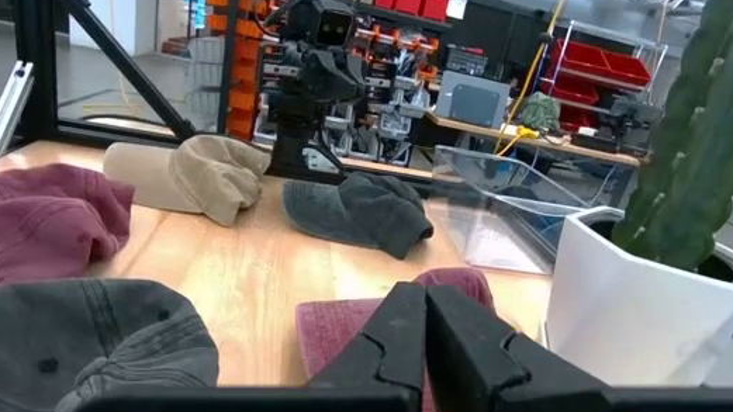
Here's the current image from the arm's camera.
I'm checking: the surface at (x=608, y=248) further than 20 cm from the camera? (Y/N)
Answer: Y
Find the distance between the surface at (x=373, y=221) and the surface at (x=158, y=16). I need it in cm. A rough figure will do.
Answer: 511 cm
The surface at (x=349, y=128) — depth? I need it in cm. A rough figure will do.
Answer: 237 cm
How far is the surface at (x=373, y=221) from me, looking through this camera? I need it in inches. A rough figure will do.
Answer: 22 in
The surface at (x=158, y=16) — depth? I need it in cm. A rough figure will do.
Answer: 476 cm
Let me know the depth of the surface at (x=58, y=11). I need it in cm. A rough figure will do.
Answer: 62 cm
